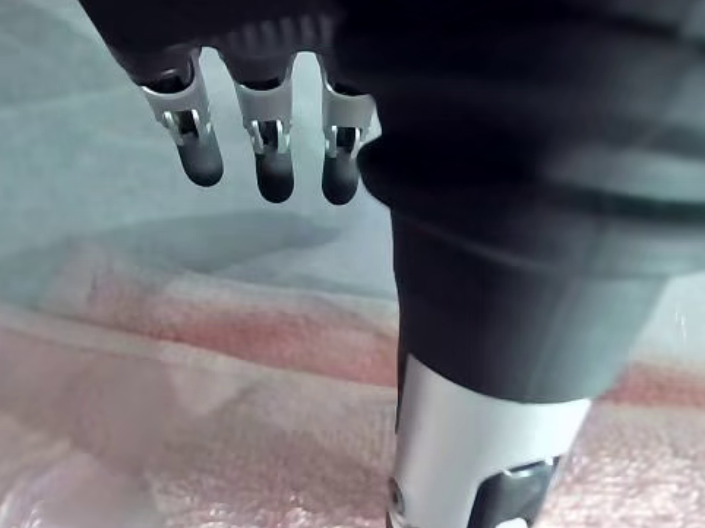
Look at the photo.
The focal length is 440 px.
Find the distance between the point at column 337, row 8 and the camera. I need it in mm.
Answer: 62
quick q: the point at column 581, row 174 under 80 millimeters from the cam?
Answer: yes
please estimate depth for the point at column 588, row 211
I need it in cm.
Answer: 5.3
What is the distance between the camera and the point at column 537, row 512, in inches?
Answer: 3.1
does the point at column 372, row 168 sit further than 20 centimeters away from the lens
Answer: no
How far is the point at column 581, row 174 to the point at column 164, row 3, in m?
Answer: 0.070
